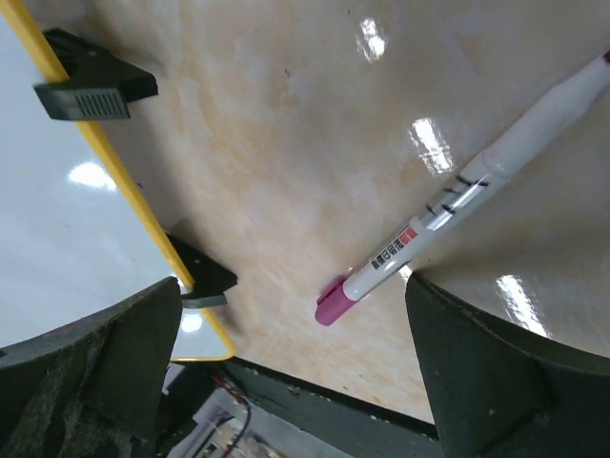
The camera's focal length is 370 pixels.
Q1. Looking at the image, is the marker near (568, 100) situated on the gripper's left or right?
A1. right

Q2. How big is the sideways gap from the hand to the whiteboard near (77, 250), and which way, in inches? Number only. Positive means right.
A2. -5.2

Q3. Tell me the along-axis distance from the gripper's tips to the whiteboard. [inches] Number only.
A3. 2.2

